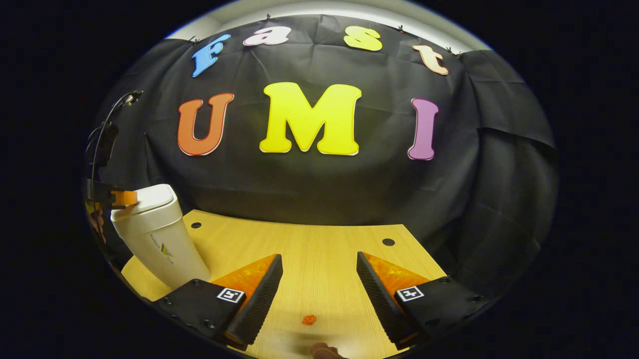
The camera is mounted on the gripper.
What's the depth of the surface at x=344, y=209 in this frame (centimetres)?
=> 65.8 centimetres
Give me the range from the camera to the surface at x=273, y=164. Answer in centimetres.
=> 57.5 centimetres
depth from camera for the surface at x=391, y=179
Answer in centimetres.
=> 61.0 centimetres
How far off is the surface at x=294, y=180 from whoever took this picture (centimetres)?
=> 59.8 centimetres
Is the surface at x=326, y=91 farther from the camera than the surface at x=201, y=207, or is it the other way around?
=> the surface at x=201, y=207
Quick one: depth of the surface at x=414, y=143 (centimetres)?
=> 56.3 centimetres
